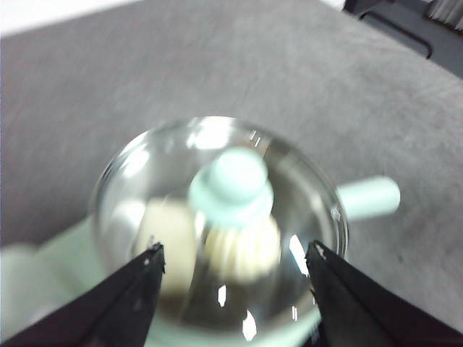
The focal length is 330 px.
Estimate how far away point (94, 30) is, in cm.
52.8
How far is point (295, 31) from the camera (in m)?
0.650
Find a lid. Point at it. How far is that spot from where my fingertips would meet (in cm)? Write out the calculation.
Where the fingertips would meet: at (239, 252), depth ≈ 12.3 cm
Lid: at (235, 204), depth ≈ 17.9 cm
Forward = object depth − fingertip depth = 17.9 − 12.3 = 5.6 cm
Right of the fingertips ≈ -0.2 cm
Down from the fingertips ≈ -1.3 cm
Straight-line distance = √(forward² + right² + down²) = √(5.6² + (-0.2)² + (-1.3)²) = 5.8 cm
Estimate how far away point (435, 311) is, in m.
0.354
